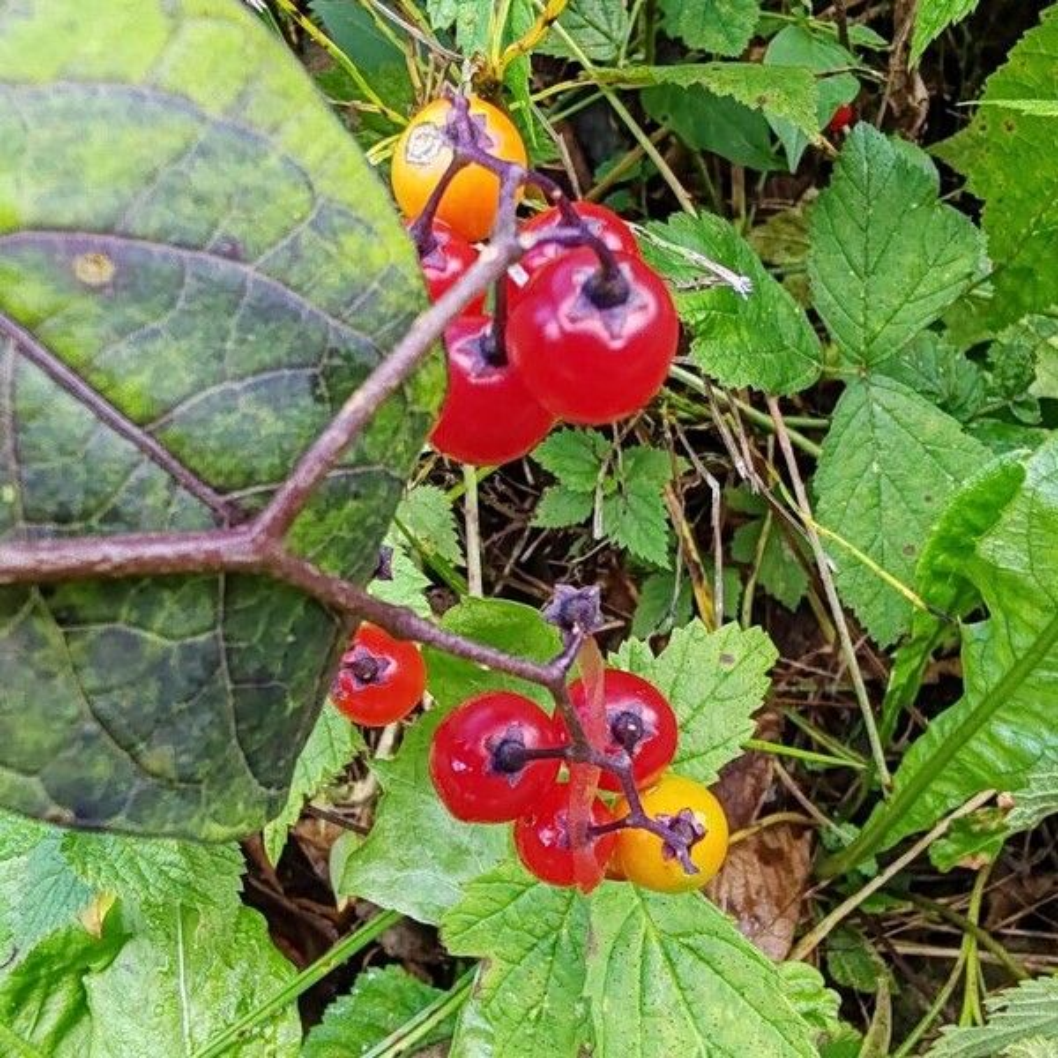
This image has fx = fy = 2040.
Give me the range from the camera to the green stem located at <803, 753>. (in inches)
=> 7.8
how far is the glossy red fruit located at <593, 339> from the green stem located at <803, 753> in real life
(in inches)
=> 3.4
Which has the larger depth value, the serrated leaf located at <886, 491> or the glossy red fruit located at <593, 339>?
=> serrated leaf
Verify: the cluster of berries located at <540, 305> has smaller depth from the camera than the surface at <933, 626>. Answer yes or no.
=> yes
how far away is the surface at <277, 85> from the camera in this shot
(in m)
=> 0.116
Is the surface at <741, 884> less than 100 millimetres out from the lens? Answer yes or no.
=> no
